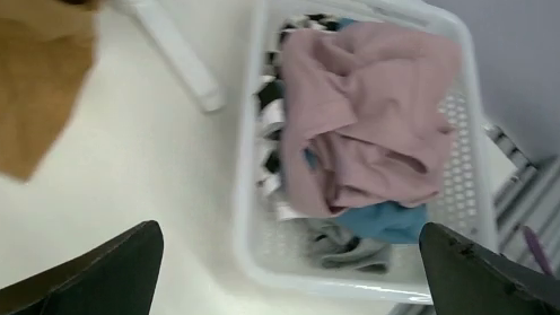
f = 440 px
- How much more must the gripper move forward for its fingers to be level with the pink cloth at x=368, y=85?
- ~24.3 centimeters
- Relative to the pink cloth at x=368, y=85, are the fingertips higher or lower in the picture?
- Lower
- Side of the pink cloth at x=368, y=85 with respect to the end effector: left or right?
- Right
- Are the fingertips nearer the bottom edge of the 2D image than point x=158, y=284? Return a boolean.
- False
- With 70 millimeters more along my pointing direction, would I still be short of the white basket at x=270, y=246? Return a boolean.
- True
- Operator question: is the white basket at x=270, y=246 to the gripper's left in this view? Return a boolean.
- True
